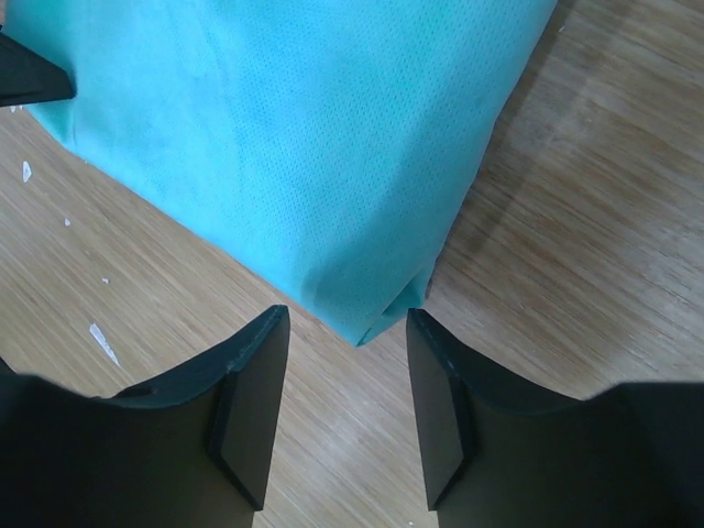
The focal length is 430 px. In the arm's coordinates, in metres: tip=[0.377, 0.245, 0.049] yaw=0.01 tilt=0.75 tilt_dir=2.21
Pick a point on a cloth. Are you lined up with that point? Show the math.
Cloth: pixel (311, 134)
Where the gripper would land, going straight down: (351, 311)
Error right in the image ≈ -0.014 m
Error up in the image ≈ 0.060 m
Image right, in the arm's axes = (cos(yaw), sin(yaw)) = (cos(0.01), sin(0.01)) = (1.000, 0.010)
Image up, in the arm's axes = (-sin(yaw), cos(yaw)) = (-0.010, 1.000)
Move = error right * image right + error up * image up = -0.014 * (1.000, 0.010) + 0.060 * (-0.010, 1.000) = (-0.015, 0.060) m
New position = tip + move = (0.377, 0.245) + (-0.015, 0.060) = (0.362, 0.305) m
Length of the move = sqrt((-0.015)^2 + 0.060^2) = 0.062 m
Lined up (within 0.02 m)? 0.062 >= 0.02, so no
